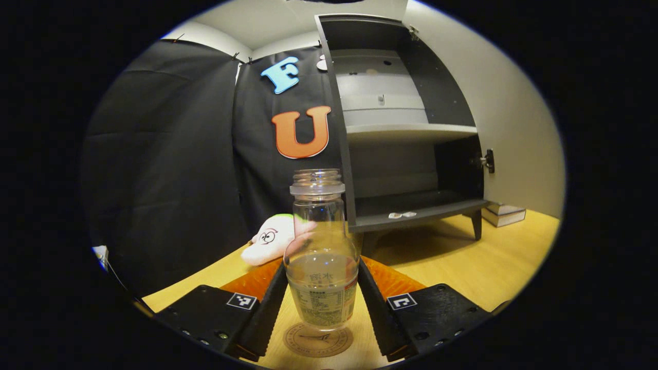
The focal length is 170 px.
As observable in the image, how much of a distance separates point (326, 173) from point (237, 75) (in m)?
0.865

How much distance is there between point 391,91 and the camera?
239mm

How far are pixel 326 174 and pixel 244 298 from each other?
0.342ft

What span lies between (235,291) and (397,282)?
0.356 ft

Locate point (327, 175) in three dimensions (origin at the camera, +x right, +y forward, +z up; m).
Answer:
(0.000, 0.108, 0.009)

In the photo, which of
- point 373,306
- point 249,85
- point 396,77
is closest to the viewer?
point 373,306

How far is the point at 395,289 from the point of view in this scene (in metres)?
0.080

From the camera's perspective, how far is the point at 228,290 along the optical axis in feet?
0.243

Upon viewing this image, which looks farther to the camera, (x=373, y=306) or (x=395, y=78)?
(x=395, y=78)

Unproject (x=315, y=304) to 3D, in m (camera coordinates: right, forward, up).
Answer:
(-0.009, 0.092, -0.098)

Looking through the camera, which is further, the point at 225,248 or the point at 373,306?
the point at 225,248

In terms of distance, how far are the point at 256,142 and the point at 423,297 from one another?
66.5 centimetres

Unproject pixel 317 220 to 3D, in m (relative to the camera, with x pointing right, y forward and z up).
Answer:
(-0.007, 0.104, -0.024)

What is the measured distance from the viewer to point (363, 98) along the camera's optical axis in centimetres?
25.0

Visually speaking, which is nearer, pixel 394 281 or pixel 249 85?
pixel 394 281

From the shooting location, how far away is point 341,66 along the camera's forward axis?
248 millimetres

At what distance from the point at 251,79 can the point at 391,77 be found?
0.656m

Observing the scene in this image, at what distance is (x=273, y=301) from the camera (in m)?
0.079

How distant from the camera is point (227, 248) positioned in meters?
0.569

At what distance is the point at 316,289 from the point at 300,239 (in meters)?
0.042

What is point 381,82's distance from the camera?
240 millimetres

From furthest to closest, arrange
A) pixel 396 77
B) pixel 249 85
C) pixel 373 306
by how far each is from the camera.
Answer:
1. pixel 249 85
2. pixel 396 77
3. pixel 373 306

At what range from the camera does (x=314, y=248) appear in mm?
100
